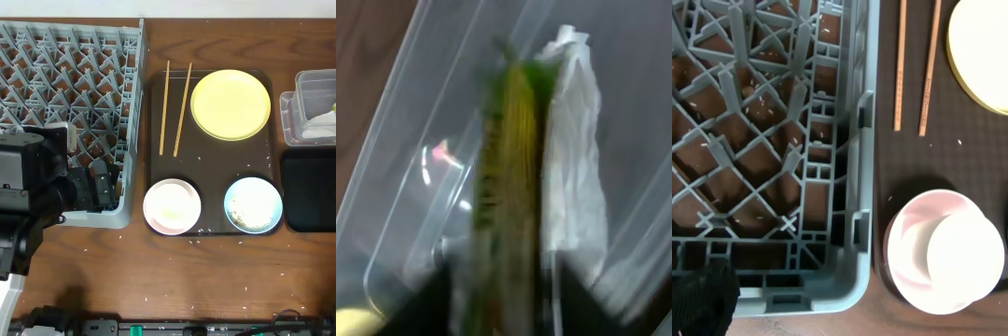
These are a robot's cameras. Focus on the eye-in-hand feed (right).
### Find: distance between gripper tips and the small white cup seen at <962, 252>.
0.182 metres

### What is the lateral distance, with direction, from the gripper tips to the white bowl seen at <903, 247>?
0.025 metres right

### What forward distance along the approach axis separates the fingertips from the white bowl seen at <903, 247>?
0.148 metres

